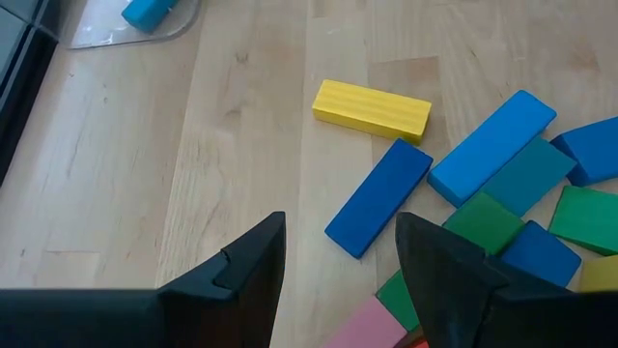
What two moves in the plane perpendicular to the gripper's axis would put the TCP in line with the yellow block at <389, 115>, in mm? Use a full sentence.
The alignment correction needed for the yellow block at <389, 115> in gripper coordinates is 38 mm right and 25 mm up.
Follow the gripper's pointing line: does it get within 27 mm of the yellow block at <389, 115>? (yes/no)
no
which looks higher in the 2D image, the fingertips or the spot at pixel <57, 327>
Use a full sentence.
In the 2D image, the fingertips appear higher than the spot at pixel <57, 327>.
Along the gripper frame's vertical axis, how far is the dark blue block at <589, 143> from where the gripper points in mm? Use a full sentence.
In the end effector frame, the vertical misalignment between the approach axis and the dark blue block at <589, 143> is 16 mm up.
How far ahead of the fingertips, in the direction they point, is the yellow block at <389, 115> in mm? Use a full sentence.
Along the tool axis, the yellow block at <389, 115> sits beyond the tool tip by 98 mm.
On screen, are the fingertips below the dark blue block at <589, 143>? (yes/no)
Yes.
